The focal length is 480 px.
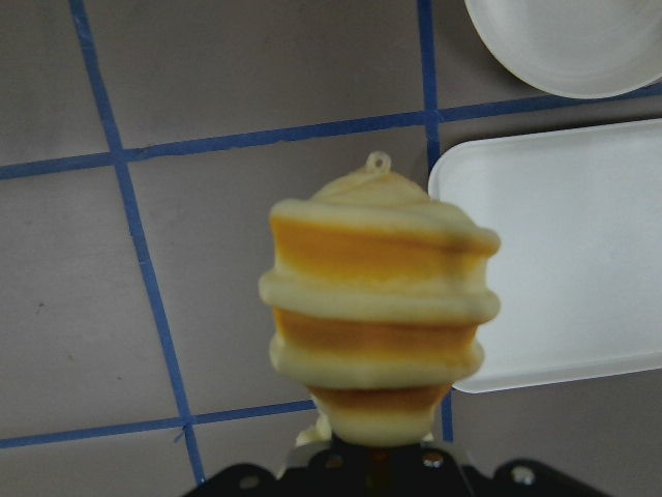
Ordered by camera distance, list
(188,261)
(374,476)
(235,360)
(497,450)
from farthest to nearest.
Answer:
1. (497,450)
2. (235,360)
3. (188,261)
4. (374,476)

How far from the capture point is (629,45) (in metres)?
0.343

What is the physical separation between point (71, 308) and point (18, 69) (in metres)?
0.192

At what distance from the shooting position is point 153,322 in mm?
412

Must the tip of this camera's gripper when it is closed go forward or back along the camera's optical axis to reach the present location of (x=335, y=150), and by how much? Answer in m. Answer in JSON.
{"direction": "forward", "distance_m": 0.209}

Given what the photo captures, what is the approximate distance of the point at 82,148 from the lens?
0.367 metres

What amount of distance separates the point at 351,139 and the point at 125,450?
359 mm

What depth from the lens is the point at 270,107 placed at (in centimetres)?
35.9

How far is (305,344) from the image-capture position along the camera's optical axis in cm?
11.0

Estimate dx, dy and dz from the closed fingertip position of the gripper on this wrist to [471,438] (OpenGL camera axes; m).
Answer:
(0.115, -0.122, -0.291)

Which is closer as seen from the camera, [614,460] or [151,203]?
[151,203]

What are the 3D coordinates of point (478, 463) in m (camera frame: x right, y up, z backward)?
(0.136, -0.210, -0.459)

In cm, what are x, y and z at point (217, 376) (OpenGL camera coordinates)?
(-10.7, -11.8, -42.9)

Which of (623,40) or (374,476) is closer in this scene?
(374,476)

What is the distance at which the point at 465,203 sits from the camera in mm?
380

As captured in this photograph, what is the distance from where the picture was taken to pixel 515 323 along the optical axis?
413 mm

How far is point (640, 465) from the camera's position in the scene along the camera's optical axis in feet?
1.511

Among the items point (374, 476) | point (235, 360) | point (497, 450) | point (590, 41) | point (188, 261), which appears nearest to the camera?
point (374, 476)

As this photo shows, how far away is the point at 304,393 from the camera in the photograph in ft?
1.430

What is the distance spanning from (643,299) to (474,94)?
23.0 centimetres

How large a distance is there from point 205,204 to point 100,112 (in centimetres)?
10.2

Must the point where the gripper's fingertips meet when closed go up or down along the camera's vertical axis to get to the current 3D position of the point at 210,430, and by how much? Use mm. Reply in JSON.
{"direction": "down", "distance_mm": 113}

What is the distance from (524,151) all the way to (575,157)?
0.132 feet

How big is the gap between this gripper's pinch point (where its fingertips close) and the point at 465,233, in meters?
0.081

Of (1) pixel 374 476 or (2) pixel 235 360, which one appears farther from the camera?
(2) pixel 235 360

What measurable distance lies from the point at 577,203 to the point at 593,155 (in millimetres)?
38

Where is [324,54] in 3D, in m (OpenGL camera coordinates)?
(-0.009, 0.139, -0.348)
